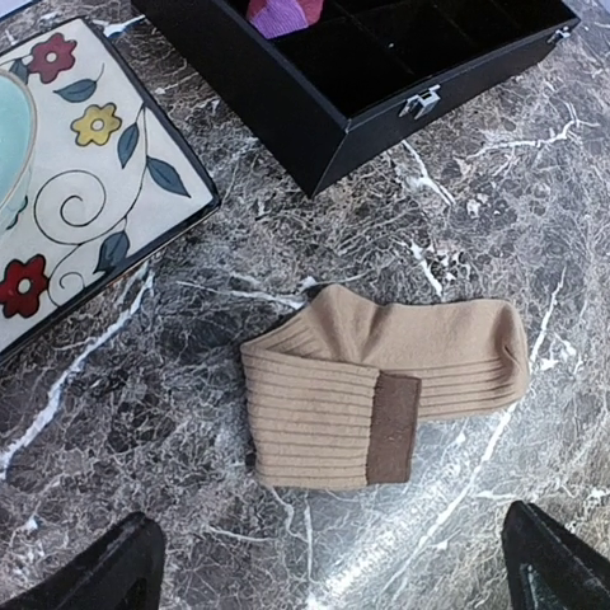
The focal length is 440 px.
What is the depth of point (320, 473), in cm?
22.7
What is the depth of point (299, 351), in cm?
24.4
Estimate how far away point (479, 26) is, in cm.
32.5
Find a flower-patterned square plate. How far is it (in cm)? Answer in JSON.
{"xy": [120, 184], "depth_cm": 23.5}
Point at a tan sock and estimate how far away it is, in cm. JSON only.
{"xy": [345, 378], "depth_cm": 24.3}
